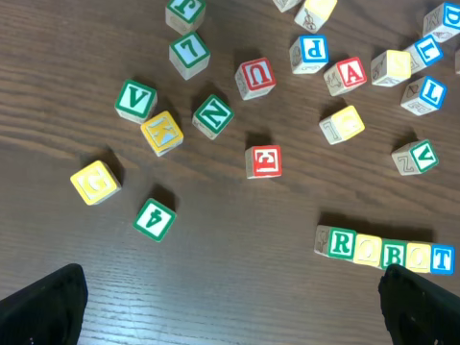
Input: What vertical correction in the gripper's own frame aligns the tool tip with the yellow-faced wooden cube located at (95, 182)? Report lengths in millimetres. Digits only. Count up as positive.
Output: -57
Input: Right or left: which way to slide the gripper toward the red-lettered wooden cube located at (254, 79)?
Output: right
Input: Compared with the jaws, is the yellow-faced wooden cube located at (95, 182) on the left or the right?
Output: left
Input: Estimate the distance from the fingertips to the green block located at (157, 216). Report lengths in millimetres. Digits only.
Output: 201
